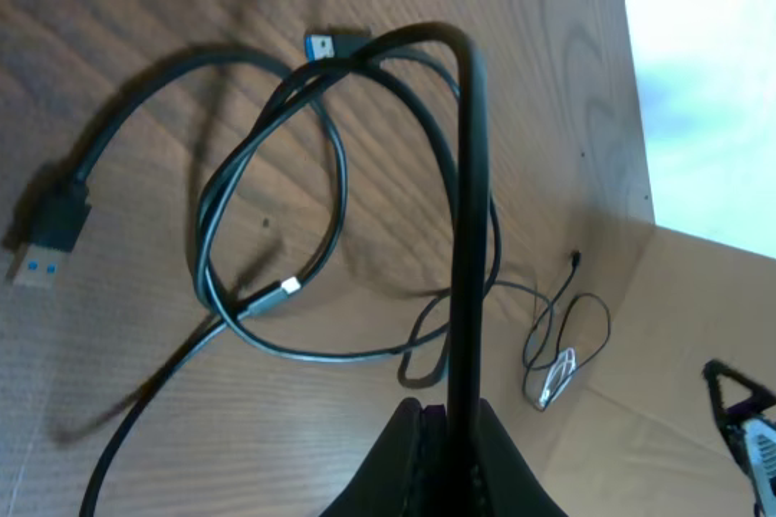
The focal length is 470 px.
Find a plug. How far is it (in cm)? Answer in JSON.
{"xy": [62, 208], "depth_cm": 15.0}
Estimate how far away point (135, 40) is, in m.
0.155
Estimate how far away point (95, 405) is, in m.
0.186
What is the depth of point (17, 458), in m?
0.170
